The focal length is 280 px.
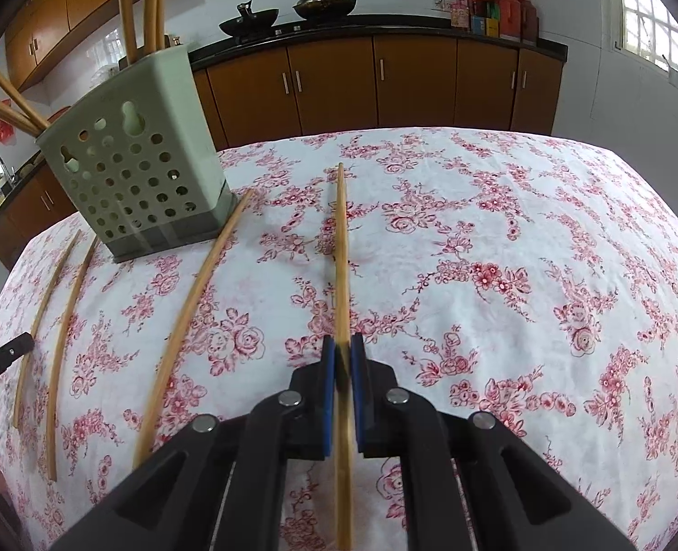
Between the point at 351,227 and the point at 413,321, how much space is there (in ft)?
0.255

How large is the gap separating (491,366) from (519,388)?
1.8cm

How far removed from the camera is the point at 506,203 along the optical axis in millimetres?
186

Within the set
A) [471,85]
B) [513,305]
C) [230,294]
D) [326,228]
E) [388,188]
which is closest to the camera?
[513,305]

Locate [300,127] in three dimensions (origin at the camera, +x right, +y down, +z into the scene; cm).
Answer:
(-18.1, -69.0, 116.3)

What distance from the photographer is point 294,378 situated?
91mm

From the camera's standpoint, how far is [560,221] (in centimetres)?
16.9

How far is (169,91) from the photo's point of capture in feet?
0.354

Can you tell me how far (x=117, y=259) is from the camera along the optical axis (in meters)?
0.191

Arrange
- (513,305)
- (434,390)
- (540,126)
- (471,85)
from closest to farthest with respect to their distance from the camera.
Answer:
1. (434,390)
2. (513,305)
3. (471,85)
4. (540,126)

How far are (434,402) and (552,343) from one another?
73 mm

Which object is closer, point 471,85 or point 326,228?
point 326,228

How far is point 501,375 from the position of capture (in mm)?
107

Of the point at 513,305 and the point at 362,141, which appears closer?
the point at 513,305

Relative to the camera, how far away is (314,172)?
0.766ft

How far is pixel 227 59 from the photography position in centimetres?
84.8

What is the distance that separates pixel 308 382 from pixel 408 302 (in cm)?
7.4

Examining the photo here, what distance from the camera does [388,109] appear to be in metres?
1.126

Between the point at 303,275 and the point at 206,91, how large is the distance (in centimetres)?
127.1

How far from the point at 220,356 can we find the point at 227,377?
0.041 feet

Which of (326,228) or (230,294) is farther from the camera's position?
(326,228)

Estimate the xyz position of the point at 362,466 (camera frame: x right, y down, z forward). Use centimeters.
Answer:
(0.9, 7.5, 9.1)

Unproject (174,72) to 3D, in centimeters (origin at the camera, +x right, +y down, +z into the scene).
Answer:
(-9.6, -11.7, 10.7)
